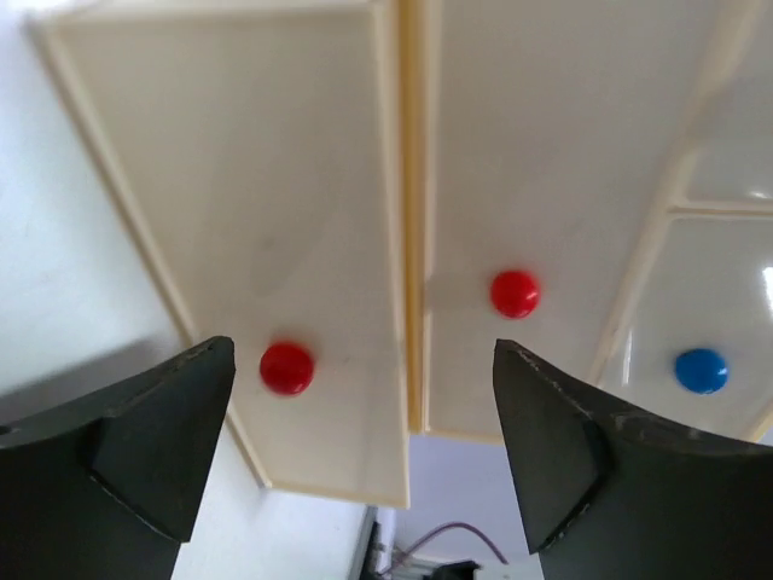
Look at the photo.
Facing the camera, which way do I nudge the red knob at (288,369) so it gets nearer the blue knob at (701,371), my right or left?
left
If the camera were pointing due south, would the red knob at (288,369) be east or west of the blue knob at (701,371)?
east
